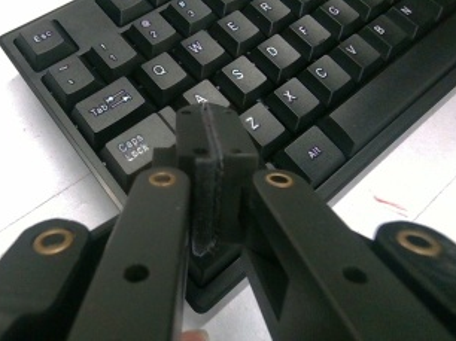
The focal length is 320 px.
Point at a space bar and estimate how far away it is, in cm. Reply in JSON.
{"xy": [367, 112], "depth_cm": 12.1}
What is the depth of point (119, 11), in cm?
13.0
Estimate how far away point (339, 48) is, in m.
0.130
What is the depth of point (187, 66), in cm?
12.6
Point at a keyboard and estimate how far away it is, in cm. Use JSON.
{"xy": [330, 60], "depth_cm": 12.8}
